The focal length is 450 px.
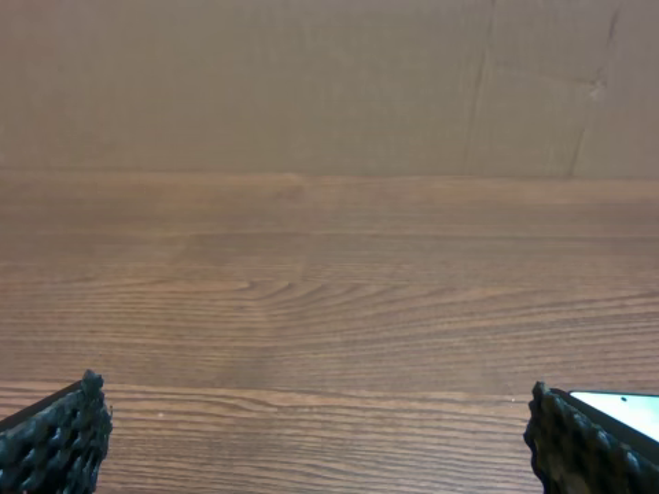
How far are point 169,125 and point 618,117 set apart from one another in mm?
588

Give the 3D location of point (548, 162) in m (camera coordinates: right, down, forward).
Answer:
(0.298, -0.115, 0.609)

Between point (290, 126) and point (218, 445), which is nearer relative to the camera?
point (218, 445)

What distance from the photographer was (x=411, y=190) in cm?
57.8

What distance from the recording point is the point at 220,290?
1.309 ft

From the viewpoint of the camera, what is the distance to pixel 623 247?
0.460 m

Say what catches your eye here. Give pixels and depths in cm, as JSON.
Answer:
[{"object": "brown cardboard wall", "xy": [294, 83], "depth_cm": 56.3}]

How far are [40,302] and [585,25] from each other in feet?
2.126

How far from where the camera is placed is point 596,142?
0.593 m

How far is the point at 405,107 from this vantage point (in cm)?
57.5

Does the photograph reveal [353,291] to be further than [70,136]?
No

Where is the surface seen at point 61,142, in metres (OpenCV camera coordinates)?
(-0.374, -0.146, 0.611)

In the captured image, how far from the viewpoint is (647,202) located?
54.7 cm

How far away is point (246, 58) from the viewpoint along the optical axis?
0.549 meters

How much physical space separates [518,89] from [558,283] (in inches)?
10.94

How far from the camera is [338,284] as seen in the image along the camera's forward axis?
40.6 cm

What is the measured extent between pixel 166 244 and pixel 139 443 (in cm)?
23.4

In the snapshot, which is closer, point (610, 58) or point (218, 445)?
point (218, 445)
